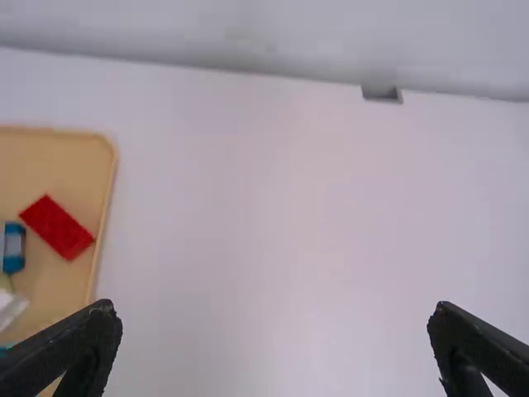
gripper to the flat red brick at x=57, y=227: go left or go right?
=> left
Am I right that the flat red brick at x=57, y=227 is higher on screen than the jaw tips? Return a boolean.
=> true
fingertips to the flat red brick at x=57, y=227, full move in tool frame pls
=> left 205 millimeters; down 85 millimeters; forward 194 millimeters
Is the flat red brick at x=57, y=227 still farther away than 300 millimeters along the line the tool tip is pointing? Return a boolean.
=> false
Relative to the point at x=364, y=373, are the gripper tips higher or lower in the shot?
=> higher
